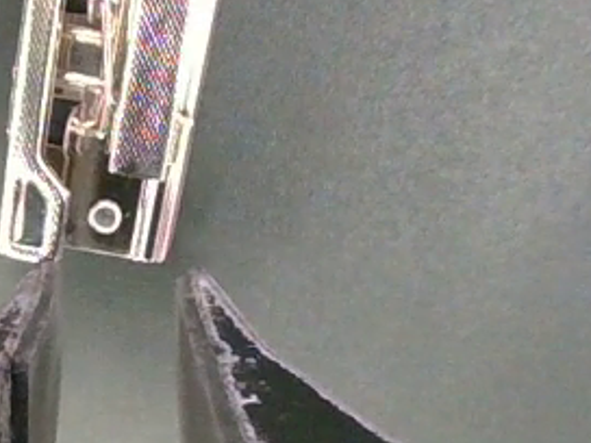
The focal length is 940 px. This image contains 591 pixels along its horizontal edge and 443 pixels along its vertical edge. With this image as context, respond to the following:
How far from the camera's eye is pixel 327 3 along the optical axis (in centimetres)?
14.9

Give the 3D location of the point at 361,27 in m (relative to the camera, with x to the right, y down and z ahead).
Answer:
(0.010, -0.031, 0.151)

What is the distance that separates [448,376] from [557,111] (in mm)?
50

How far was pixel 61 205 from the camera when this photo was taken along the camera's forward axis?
15.2 centimetres

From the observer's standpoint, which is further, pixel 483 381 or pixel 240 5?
pixel 483 381

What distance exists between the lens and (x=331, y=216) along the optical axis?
0.531ft

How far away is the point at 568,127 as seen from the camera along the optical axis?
16.0cm

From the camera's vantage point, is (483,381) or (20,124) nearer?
(20,124)

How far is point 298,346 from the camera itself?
170 millimetres

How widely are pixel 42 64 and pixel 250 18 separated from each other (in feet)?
0.111

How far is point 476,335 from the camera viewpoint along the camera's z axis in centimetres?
17.3

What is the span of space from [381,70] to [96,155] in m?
0.048

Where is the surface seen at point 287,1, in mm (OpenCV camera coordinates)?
(-2, -35, 148)

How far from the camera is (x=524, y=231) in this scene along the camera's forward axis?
167mm

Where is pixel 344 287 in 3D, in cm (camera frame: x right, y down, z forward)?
(0.8, 1.1, 16.7)

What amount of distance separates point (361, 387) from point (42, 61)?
8.1cm

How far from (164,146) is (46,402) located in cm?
4.5

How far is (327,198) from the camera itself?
0.161 m

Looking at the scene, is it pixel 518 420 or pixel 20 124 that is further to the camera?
pixel 518 420

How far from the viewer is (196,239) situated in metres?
0.161

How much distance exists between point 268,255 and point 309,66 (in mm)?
33
